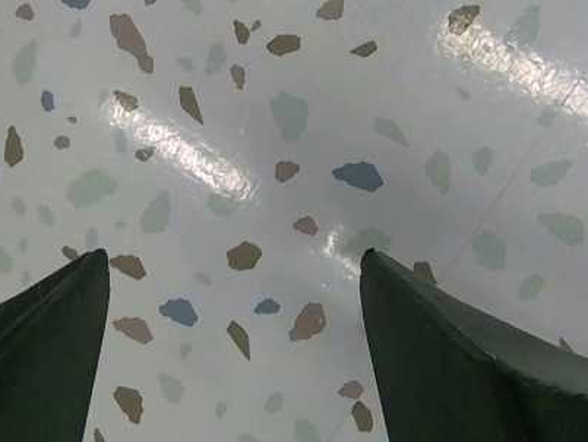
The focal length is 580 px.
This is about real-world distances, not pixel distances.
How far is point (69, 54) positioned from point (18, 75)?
30mm

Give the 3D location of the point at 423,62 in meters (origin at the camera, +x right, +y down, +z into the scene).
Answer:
(0.049, -0.060, 0.221)

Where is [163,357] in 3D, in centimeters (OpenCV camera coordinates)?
(-6.2, 6.4, 26.9)

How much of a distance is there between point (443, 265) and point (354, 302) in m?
0.039

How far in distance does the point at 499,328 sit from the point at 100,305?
0.291 feet

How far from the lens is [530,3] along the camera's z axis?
0.209 meters

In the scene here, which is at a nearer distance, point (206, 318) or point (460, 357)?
point (460, 357)

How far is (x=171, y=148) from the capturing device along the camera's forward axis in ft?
0.818

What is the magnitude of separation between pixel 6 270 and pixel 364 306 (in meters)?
0.210

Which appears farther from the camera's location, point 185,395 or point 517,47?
point 185,395

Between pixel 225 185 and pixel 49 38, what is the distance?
0.108m

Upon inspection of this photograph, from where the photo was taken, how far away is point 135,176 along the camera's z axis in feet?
0.839

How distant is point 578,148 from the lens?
0.215 metres

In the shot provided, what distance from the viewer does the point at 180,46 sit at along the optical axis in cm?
24.0

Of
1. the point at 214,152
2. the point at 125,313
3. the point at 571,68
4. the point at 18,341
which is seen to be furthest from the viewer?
the point at 125,313

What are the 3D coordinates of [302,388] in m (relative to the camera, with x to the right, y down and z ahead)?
(0.003, 0.073, 0.256)

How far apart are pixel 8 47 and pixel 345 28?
16.0 cm

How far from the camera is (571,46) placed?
0.687 feet

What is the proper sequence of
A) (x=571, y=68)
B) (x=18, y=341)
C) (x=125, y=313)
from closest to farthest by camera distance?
1. (x=18, y=341)
2. (x=571, y=68)
3. (x=125, y=313)

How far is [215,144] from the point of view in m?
0.245

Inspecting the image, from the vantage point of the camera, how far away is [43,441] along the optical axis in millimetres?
97

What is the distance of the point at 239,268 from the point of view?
252 mm

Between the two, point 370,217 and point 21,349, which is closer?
point 21,349
